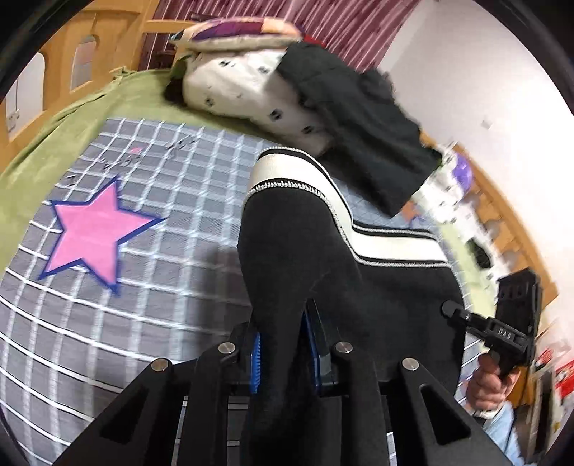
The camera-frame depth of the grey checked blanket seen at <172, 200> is 273 millimetres.
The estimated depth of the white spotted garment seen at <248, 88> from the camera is 384 millimetres.
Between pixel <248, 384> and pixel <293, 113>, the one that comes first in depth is pixel <248, 384>.
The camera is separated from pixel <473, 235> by 877 millimetres.
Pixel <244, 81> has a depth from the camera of 378 millimetres.
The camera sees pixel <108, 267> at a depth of 185 millimetres.
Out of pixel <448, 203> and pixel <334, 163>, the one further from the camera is pixel <448, 203>.
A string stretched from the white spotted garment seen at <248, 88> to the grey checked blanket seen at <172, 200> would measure 314 millimetres.
